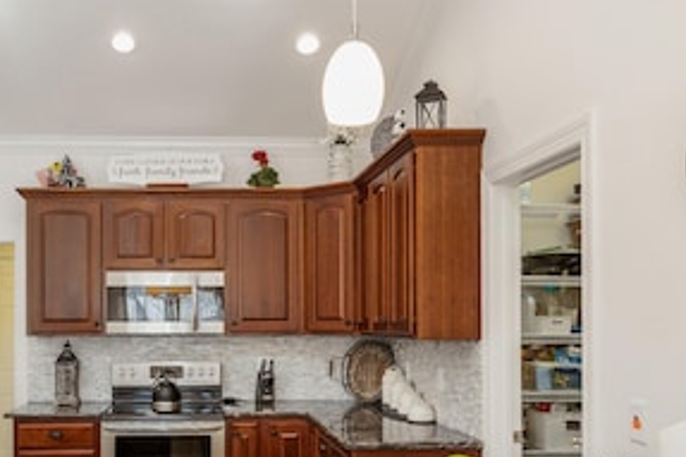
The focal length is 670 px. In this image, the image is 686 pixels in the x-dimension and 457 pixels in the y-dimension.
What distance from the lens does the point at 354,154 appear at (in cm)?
494

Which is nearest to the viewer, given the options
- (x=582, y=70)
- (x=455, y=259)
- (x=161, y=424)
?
(x=582, y=70)

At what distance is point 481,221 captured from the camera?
3263mm

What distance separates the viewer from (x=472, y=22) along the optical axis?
137 inches

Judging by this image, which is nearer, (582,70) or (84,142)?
(582,70)

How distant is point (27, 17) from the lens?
3614mm

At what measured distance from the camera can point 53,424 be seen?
3.76 m

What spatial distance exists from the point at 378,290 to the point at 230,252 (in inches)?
44.4

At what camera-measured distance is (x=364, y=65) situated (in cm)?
185

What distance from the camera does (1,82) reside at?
13.1 ft

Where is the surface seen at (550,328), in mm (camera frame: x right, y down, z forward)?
(1075, 559, 3887)

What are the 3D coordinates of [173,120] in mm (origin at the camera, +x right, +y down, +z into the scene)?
(-1179, -730, 4550)

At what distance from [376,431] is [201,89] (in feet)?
7.77

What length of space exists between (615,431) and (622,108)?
102 cm

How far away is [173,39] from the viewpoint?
12.8 feet

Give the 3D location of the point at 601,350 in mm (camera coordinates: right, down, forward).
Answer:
(816, 412, 2392)

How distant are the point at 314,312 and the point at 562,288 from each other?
147 centimetres

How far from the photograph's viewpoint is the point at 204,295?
441 centimetres

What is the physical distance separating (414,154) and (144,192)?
1.95 metres

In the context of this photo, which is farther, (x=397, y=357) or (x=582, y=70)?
(x=397, y=357)

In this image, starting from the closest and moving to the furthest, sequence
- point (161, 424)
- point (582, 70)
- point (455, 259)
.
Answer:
point (582, 70), point (455, 259), point (161, 424)

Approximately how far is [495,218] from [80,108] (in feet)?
9.08
